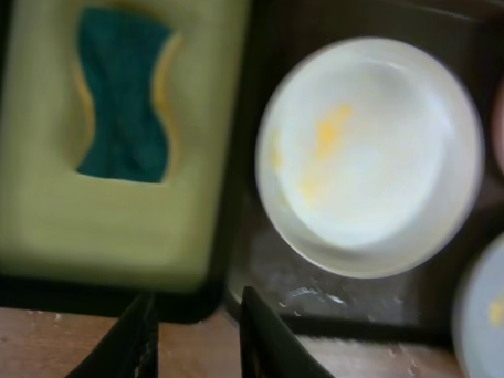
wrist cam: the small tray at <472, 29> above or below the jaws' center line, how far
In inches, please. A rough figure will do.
2 in up
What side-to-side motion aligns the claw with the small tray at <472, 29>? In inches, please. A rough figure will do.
9 in right
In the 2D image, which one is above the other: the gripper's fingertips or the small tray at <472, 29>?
The small tray at <472, 29>
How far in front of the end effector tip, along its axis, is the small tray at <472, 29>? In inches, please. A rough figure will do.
About 10 in
